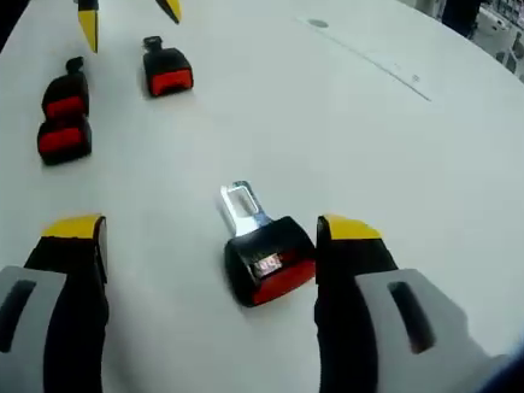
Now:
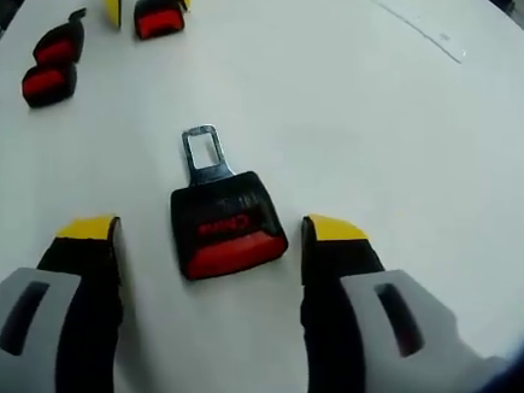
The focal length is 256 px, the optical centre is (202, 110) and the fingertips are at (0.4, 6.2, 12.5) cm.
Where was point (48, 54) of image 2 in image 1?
[59, 109]
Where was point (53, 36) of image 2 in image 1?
[59, 89]
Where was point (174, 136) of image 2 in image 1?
[204, 192]
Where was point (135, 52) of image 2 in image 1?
[148, 109]
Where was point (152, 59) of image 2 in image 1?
[165, 117]
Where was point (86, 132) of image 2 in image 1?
[113, 190]
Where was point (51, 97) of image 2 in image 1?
[68, 154]
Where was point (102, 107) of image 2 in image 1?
[126, 165]
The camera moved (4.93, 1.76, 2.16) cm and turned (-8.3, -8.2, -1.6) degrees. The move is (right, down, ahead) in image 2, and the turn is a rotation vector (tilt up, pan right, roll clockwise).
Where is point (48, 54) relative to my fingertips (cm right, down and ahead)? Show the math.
In image 1: (59, 109)
Lens distortion: too large to triangulate
Estimated depth ≈ 23.0 cm
Right of the camera ≈ -16.2 cm
Down from the camera ≈ -5.8 cm
From the fingertips = (right, down, depth) - fingertips = (-16.2, -5.8, 23.0) - (0.4, 6.2, 12.5) = (-16.6, -12.0, 10.5) cm
Would the fingertips close on that exact spot? no
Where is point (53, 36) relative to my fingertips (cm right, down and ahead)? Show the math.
In image 1: (59, 89)
Lens distortion: too large to triangulate
Estimated depth ≈ 23.6 cm
Right of the camera ≈ -16.2 cm
Down from the camera ≈ -8.0 cm
From the fingertips = (right, down, depth) - fingertips = (-16.2, -8.0, 23.6) - (0.4, 6.2, 12.5) = (-16.6, -14.2, 11.1) cm
Would the fingertips close on that exact spot? no
